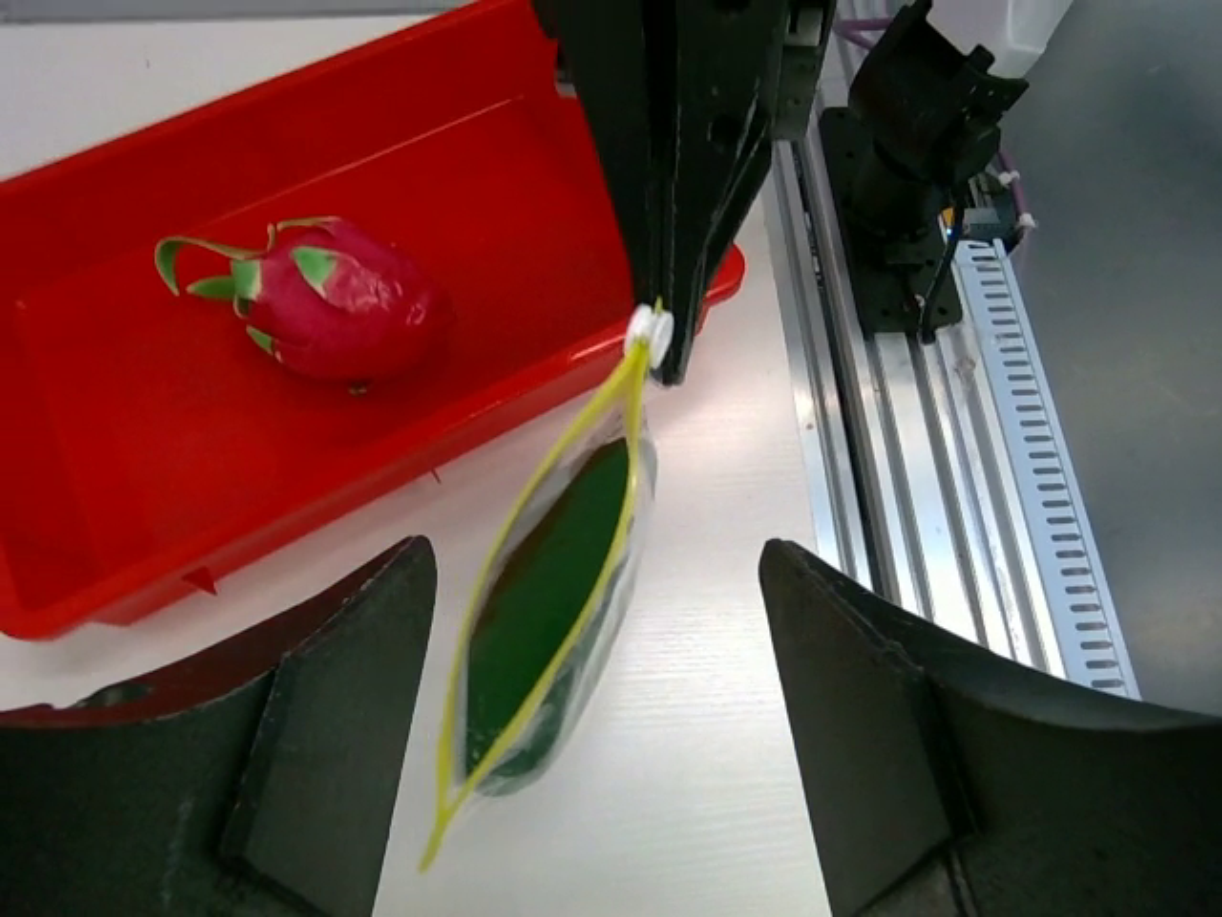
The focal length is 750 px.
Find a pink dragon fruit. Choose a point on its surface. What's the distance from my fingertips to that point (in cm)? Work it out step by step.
Where the fingertips would meet: pixel (604, 562), depth ≈ 14.9 cm
Pink dragon fruit: pixel (337, 304), depth ≈ 40.9 cm
Ahead = object depth − fingertip depth = 40.9 − 14.9 = 26.0 cm
Right of the fingertips ≈ -15.1 cm
Down from the fingertips ≈ -10.8 cm
Straight-line distance = √(ahead² + right² + down²) = √(26.0² + (-15.1)² + (-10.8)²) = 31.9 cm
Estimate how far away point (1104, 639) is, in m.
0.434
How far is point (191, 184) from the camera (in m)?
0.505
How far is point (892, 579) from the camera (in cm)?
44.8
